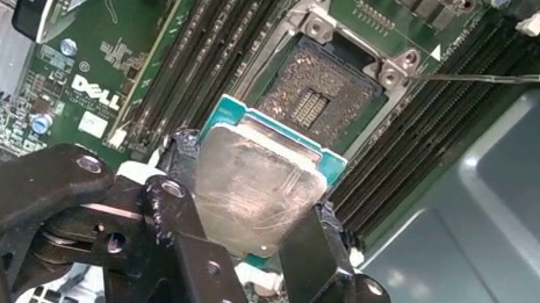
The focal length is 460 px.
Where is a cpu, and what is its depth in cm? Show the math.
Pixel: (254, 177)
Endpoints: (197, 154), (304, 214)
Apparent size = √((304 − 197)² + (214 − 154)²) = 123 px
True size ≈ 4.0 cm
Distance from the camera = focal length × true size ÷ apparent size = 460 × 4.0 ÷ 123 = 15.0 cm
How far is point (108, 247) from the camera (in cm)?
10.7
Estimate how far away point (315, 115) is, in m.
0.24
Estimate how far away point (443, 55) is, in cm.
22.7
